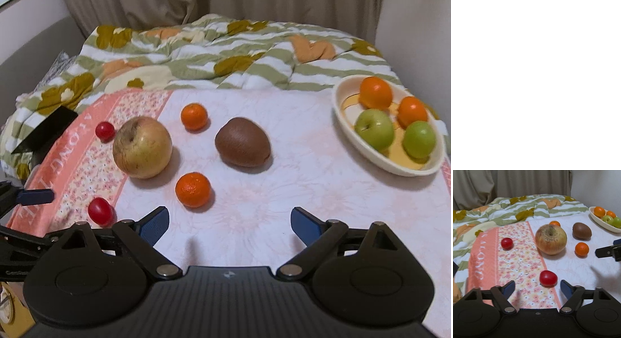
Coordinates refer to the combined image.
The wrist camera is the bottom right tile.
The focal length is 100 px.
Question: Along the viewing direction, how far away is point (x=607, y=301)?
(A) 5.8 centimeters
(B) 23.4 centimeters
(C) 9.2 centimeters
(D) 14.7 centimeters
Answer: A

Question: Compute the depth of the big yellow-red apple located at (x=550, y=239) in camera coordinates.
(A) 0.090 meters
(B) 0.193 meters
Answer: B

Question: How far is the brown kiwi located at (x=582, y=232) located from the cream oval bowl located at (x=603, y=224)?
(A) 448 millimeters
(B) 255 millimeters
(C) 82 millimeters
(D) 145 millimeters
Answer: D

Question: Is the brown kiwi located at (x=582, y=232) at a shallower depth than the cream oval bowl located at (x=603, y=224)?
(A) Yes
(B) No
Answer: A

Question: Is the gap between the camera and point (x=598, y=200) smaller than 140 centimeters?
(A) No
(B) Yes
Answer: B

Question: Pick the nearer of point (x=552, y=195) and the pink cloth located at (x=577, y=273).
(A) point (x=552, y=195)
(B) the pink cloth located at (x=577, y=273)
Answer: B

